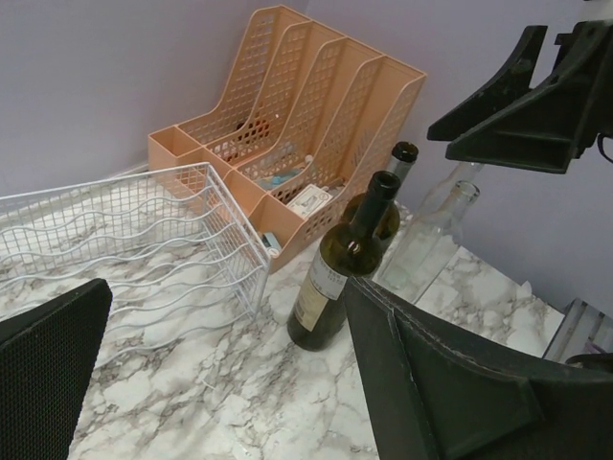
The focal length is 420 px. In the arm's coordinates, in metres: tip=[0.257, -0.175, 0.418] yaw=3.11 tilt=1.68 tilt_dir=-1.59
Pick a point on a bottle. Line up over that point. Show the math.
Bottle: at (349, 254)
Going straight down, the gripper lands: below the image
Gap right in the image ≈ 0.158 m
Gap up in the image ≈ 0.227 m
Image right, in the arm's axes = (cos(yaw), sin(yaw)) = (cos(3.11), sin(3.11)) = (-1.000, 0.032)
Image up, in the arm's axes = (-sin(yaw), cos(yaw)) = (-0.032, -1.000)
Move = gap right * image right + gap up * image up = 0.158 * (-1.000, 0.032) + 0.227 * (-0.032, -1.000) = (-0.165, -0.222) m
Goal = tip + move = (0.257, -0.175) + (-0.165, -0.222) = (0.092, -0.397) m
Length of the move = sqrt((-0.165)^2 + (-0.222)^2) = 0.277 m
Lined up already (within 0.02 m)? 0.277 >= 0.02, so no
